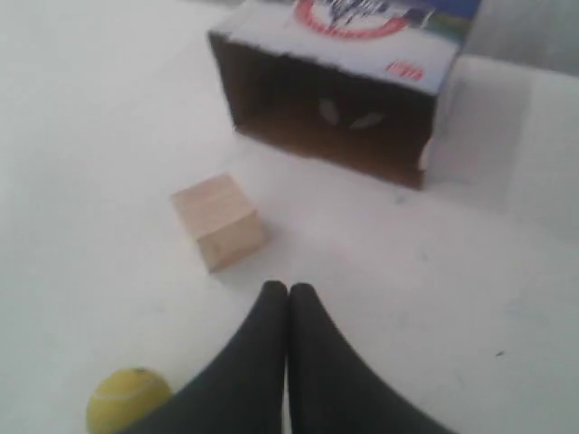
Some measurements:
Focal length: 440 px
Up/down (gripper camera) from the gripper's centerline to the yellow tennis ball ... down
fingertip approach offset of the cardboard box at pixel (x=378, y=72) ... 0.308 m
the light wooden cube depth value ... 0.388 m
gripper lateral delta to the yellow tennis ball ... 0.104 m to the left
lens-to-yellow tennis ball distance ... 0.306 m
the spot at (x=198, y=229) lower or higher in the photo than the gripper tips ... higher
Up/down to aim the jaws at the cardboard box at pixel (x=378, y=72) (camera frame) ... up
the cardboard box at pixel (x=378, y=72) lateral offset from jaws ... 0.084 m to the right
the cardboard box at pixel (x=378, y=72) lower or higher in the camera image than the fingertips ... higher
